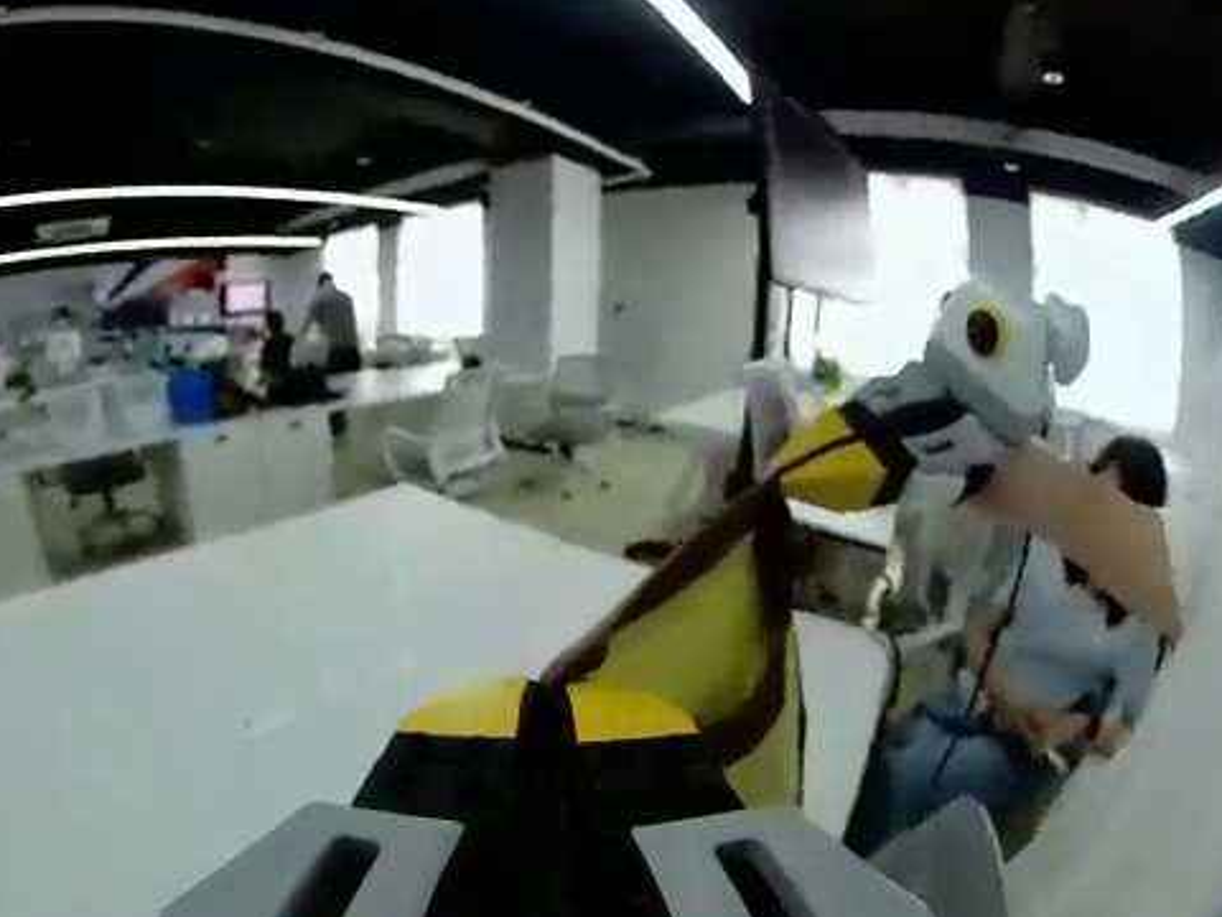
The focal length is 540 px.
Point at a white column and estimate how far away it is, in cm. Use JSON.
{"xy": [546, 222], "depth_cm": 427.4}
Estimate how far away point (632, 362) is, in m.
5.363
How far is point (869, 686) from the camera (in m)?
0.594
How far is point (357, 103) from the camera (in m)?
3.039
